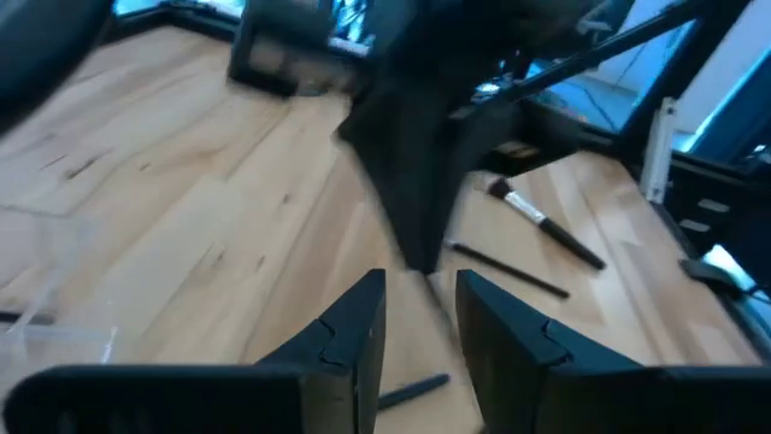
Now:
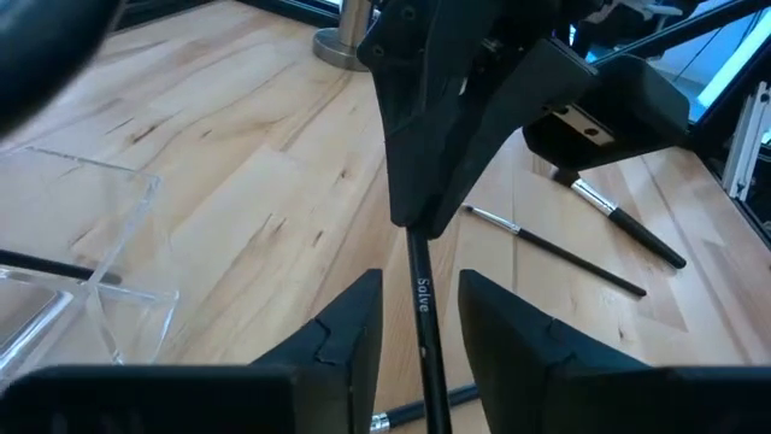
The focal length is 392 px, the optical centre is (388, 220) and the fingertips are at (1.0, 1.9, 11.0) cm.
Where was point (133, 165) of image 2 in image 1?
[67, 205]
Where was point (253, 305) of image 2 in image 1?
[194, 335]
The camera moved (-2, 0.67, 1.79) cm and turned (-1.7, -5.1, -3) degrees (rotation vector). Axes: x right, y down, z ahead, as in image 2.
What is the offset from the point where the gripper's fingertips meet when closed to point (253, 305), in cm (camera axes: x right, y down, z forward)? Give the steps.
Same point in image 1: (194, 335)
Lens distortion: small, but the point shifts too little to triangulate reliably
Depth by eye ≈ 22.1 cm
Right of the camera = (x − centre x) × depth ÷ focal length = (253 − 388) × 22.1 ÷ 392 = -7.6 cm
Down from the camera = (y − centre y) × depth ÷ focal length = (305 − 220) × 22.1 ÷ 392 = 4.8 cm
From the fingertips = (right, down, depth) − fingertips = (-7.6, 4.8, 22.1) − (1.0, 1.9, 11.0) = (-8.6, 2.9, 11.1) cm
Would the fingertips close on that exact spot? no
